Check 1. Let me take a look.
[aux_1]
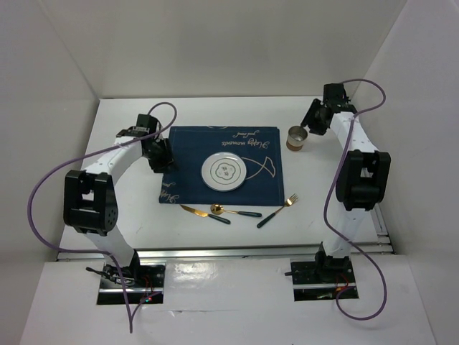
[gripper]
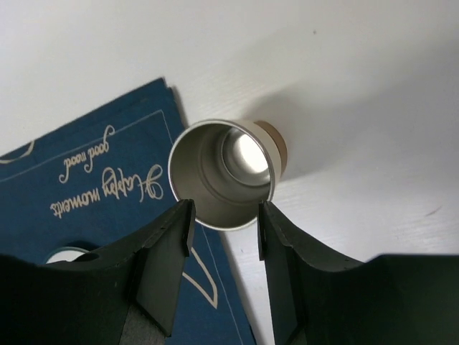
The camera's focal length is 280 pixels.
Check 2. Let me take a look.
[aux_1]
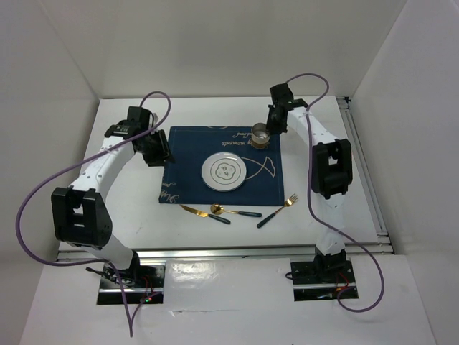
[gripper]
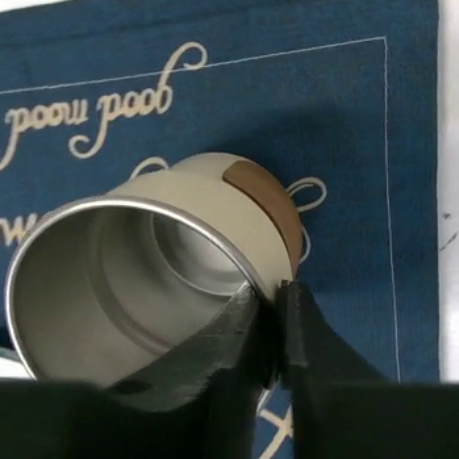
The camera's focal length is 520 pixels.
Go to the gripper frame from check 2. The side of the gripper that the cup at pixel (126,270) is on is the left.
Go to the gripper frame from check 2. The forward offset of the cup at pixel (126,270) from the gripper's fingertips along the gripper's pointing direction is 2.5 cm.
